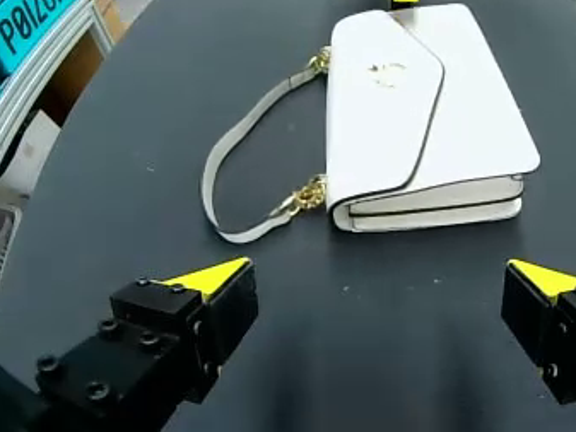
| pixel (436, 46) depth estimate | 24 cm |
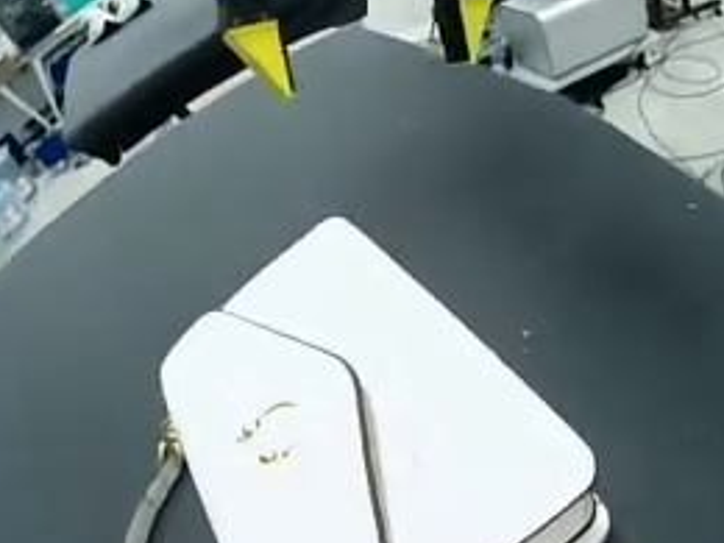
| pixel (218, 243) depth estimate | 46 cm |
